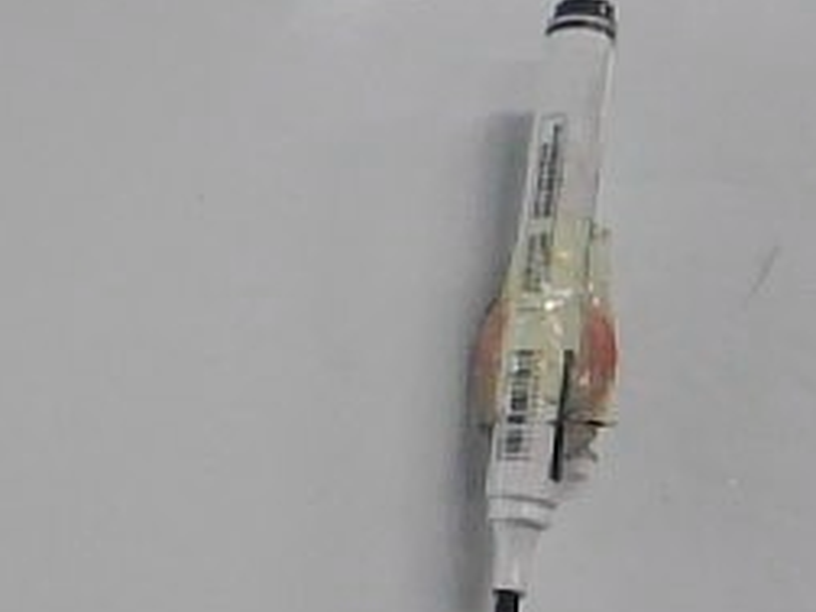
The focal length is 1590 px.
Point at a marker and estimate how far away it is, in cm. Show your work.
Location: (555, 351)
Endpoints: (499, 310), (606, 318)
Size in the image = sqrt((606 - 499)^2 + (318 - 310)^2) = 107 px
Real size ≈ 2.3 cm
Depth = focal length * real size / size in the image = 1590 * 2.3 / 107 = 34.2 cm
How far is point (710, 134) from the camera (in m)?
0.371
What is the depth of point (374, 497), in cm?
34.7
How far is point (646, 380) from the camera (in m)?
0.355
